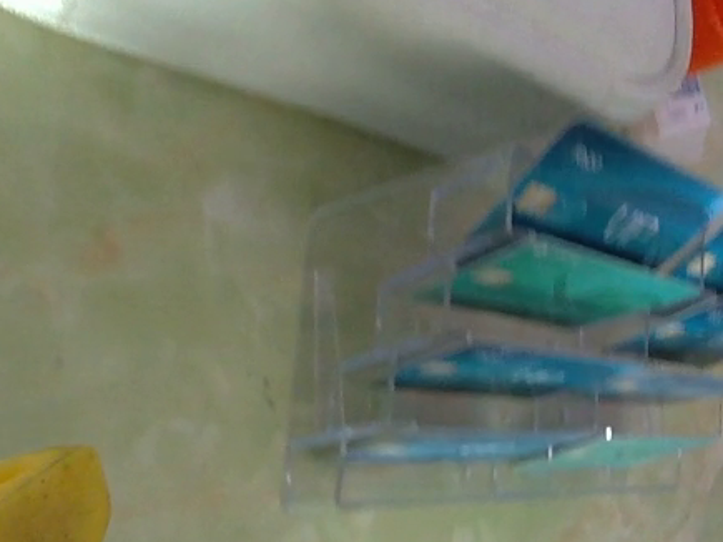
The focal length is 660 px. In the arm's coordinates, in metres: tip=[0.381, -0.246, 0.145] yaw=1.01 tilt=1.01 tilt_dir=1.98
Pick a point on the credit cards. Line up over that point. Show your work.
Credit cards: pixel (587, 288)
Going straight down, the gripper lands at: (131, 423)
Gap right in the picture ≈ 0.105 m
Gap up in the picture ≈ 0.043 m
Picture right, in the arm's axes = (cos(yaw), sin(yaw)) = (cos(1.01), sin(1.01)) = (0.532, 0.847)
Picture up, in the arm's axes = (-sin(yaw), cos(yaw)) = (-0.847, 0.532)
Move = gap right × picture right + gap up × picture up = 0.105 × (0.532, 0.847) + 0.043 × (-0.847, 0.532) = (0.019, 0.112) m
Target = tip + move = (0.381, -0.246) + (0.019, 0.112) = (0.400, -0.134) m
Length of the move = √(0.019² + 0.112²) = 0.114 m
Lined up to begin with (within 0.02 m)? 0.114 ≥ 0.02, so no
